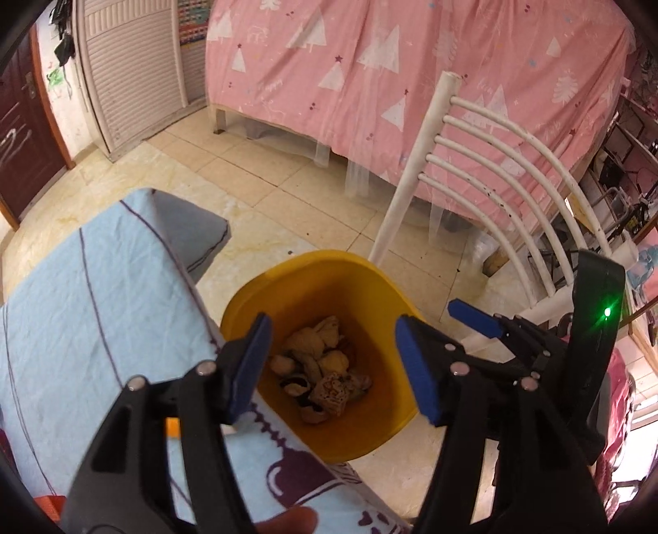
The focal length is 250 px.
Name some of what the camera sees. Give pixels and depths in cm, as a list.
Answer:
- yellow bin [288,275]: 29.3 cm

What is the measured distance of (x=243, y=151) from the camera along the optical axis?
141.1cm

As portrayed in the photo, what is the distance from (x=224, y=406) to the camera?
0.06m

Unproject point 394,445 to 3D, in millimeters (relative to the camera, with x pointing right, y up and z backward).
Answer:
(215, -658, -695)

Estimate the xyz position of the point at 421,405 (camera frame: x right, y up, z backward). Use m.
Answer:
(0.029, -0.048, -0.069)

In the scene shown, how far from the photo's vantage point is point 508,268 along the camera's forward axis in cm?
119.9

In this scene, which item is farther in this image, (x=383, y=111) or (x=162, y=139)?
(x=162, y=139)

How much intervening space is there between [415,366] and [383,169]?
108.8cm

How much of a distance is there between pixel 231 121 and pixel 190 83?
2.159 ft

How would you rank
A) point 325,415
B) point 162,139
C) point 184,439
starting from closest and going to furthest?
point 184,439, point 325,415, point 162,139

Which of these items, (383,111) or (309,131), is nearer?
(383,111)

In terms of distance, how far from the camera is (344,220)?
3.965 feet

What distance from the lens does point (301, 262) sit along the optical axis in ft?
0.98

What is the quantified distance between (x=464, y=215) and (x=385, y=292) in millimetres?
864

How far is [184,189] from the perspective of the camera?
1.19 metres

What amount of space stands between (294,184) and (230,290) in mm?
659

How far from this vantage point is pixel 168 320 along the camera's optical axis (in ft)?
0.43

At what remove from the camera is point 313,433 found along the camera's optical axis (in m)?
0.32
